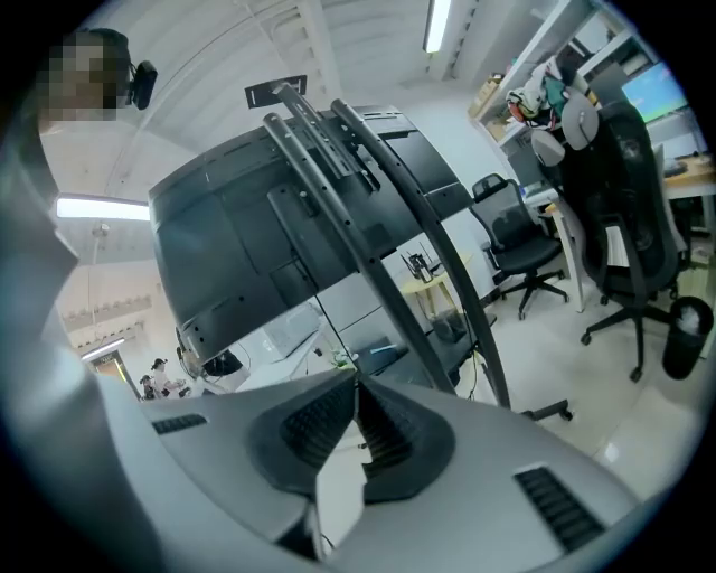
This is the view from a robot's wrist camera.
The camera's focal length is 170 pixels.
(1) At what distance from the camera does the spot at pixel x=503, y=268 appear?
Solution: 109.0 cm
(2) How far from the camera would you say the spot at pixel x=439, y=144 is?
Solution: 152.9 cm
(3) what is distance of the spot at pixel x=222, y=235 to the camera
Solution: 37.6 cm
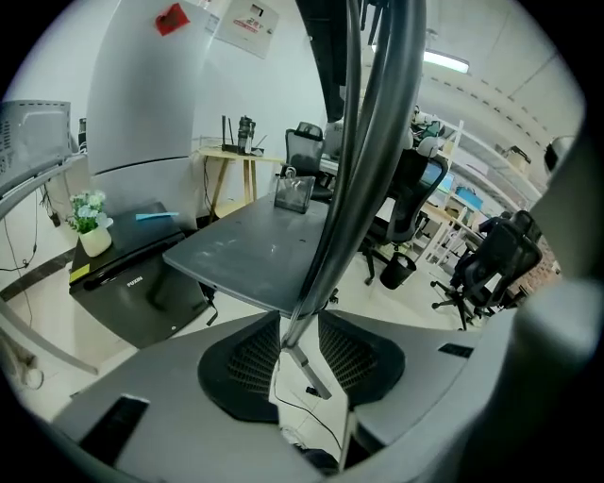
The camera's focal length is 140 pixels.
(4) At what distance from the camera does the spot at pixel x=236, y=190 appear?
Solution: 127.8 cm
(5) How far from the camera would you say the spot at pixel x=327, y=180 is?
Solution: 168.6 cm
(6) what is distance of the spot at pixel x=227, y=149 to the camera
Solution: 73.7 cm
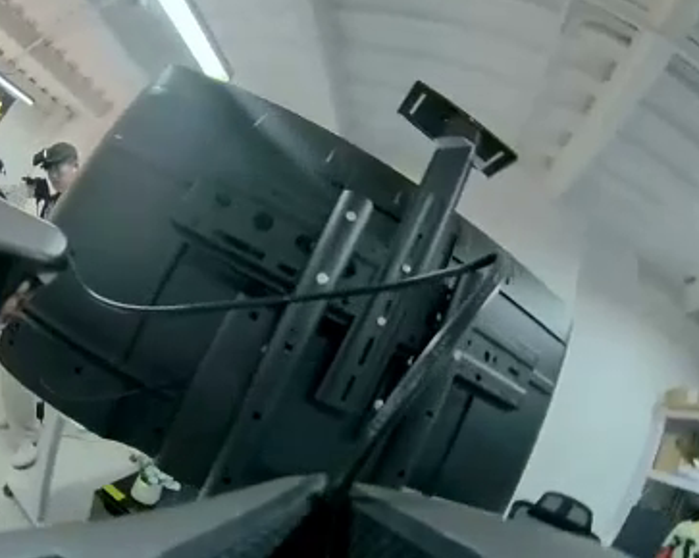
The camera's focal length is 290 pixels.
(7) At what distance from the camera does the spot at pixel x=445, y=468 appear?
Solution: 49.7 cm
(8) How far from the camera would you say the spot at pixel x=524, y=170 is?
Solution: 189.6 cm
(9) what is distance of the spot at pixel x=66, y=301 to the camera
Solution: 36.0 cm
